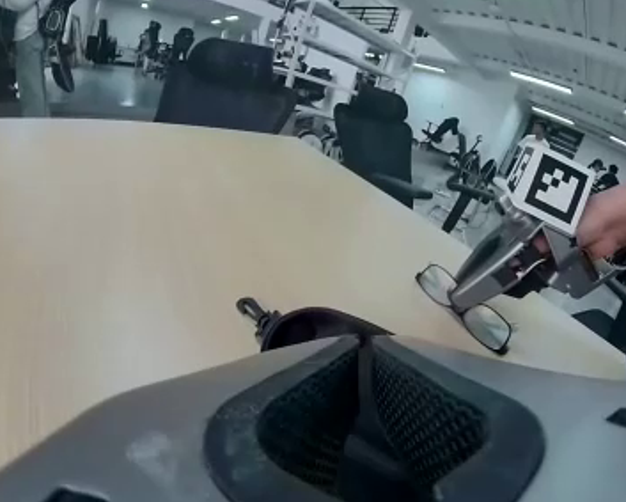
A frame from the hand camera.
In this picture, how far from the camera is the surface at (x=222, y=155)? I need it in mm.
541

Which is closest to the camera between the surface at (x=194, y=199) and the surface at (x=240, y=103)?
surface at (x=194, y=199)

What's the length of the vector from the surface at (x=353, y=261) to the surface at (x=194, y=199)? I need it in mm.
242

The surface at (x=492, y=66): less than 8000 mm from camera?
Yes.

